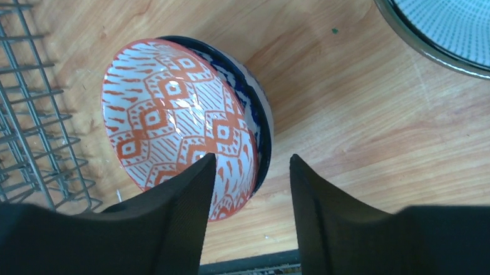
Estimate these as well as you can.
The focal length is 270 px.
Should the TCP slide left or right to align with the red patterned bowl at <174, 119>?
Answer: left
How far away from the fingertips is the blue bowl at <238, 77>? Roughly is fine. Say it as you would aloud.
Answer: four centimetres
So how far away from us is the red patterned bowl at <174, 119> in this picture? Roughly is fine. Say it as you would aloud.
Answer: eighteen centimetres
